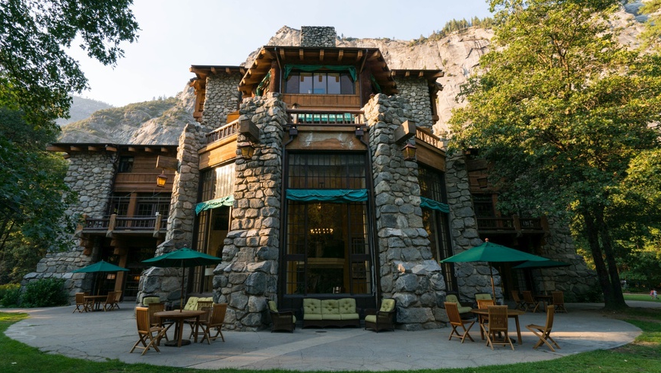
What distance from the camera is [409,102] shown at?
19.3 meters

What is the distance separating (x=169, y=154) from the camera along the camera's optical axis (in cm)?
1888

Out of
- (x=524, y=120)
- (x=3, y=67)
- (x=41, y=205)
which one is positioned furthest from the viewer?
(x=524, y=120)

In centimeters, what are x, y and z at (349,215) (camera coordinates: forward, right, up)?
(1131, 65, -101)

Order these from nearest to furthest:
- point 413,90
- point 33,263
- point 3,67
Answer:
1. point 3,67
2. point 413,90
3. point 33,263

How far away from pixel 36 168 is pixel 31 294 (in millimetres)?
13568

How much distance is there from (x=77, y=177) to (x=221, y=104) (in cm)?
948

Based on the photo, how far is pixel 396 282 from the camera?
32.1ft

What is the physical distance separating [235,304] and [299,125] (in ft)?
21.1

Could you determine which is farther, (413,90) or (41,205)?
(413,90)

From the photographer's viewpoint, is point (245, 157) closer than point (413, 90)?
Yes

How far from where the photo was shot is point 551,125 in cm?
1272

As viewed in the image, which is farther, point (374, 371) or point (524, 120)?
point (524, 120)

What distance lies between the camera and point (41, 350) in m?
6.29

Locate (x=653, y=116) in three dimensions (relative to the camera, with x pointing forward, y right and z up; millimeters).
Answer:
(11685, 11514, 2508)

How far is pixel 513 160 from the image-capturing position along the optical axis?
14229 millimetres

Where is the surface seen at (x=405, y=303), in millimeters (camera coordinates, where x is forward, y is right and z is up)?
(9385, 2177, -3407)

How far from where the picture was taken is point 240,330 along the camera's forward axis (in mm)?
9179

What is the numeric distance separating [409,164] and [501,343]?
628 centimetres

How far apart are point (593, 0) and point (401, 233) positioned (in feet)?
42.2

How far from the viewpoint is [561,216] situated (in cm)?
1362

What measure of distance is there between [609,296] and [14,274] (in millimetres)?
41845

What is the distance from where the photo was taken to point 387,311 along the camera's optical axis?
905cm
